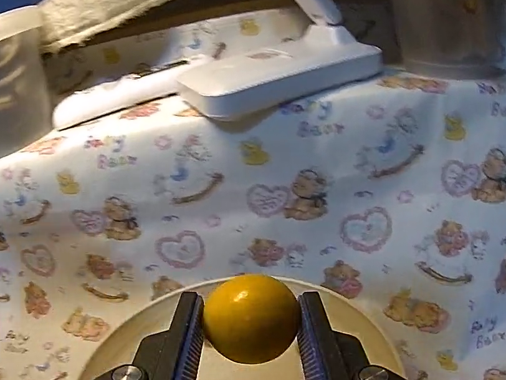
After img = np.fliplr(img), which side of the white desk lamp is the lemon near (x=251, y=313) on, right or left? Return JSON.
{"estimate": "right"}

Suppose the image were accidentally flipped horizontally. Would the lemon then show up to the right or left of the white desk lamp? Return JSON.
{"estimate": "right"}

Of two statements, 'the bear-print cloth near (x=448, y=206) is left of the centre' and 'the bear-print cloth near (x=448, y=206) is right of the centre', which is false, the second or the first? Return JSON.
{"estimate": "the first"}

